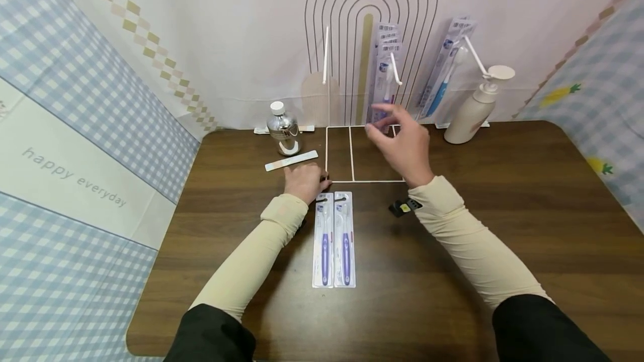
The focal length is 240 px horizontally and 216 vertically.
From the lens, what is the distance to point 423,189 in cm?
36.3

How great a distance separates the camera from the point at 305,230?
0.532 metres

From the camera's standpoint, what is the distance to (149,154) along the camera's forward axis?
505mm

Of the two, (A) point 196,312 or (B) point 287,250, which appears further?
(B) point 287,250

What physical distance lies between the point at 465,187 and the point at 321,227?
0.359 metres

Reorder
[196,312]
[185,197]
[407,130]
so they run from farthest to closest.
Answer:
[185,197] → [407,130] → [196,312]

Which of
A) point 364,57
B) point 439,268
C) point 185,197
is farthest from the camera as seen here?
point 185,197

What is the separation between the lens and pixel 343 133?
0.682 metres

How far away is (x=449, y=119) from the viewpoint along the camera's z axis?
0.667 metres

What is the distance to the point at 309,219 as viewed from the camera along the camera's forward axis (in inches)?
21.43

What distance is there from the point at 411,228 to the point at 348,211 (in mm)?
141

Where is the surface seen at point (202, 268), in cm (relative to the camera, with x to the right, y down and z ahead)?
(-24.4, 20.0, 49.8)

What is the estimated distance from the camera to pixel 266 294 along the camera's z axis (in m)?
0.464

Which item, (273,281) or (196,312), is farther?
(273,281)

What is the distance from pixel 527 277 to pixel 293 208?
1.188 ft

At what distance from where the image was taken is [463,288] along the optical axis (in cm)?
45.2

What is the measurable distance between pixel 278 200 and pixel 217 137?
403mm

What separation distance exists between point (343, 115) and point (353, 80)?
0.117m

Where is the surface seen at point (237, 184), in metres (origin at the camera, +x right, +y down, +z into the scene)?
(-0.212, 0.008, 0.616)

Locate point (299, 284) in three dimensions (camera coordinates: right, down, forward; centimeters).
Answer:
(-4.1, 22.6, 47.4)

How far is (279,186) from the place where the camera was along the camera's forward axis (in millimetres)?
604

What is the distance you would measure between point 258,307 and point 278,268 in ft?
0.267
